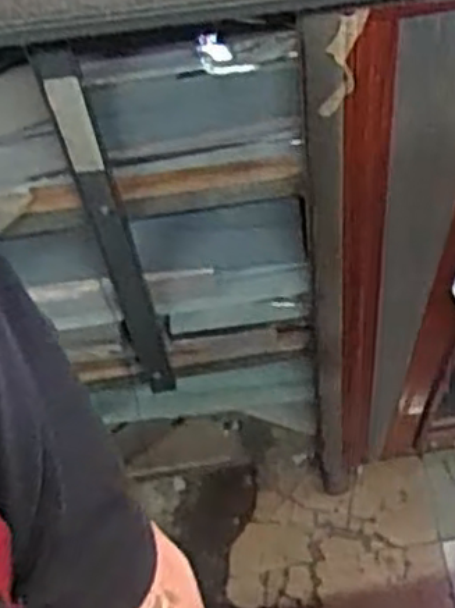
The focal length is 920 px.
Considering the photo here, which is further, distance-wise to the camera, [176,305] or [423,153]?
[176,305]

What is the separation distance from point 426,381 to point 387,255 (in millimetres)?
299

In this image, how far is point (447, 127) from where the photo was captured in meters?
0.74

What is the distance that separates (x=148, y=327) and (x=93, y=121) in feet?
1.11

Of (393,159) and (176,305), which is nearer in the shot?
(393,159)

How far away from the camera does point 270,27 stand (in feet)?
2.26

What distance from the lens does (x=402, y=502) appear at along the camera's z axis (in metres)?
1.53

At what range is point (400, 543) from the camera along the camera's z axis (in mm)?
1493

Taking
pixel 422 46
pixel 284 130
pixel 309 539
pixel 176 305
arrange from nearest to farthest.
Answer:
1. pixel 422 46
2. pixel 284 130
3. pixel 176 305
4. pixel 309 539

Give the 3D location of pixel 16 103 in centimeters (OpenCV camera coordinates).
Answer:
(-16.0, -15.4, 72.9)

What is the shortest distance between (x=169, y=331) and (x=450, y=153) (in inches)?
15.55

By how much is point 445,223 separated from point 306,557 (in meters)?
0.82

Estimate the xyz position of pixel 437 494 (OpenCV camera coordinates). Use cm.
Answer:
(35.2, 31.9, 152.2)

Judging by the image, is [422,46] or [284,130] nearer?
[422,46]

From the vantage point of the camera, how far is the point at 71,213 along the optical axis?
0.80 m

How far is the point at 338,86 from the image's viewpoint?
25.97 inches

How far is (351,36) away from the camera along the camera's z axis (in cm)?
61.5

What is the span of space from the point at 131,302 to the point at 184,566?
1.882ft

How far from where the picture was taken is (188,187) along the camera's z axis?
806 millimetres

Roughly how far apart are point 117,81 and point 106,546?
0.43 metres

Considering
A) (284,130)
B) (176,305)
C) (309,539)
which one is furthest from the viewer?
(309,539)

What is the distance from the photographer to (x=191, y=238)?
3.034 feet

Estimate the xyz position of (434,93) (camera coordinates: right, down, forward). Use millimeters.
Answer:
(165, -168, 717)
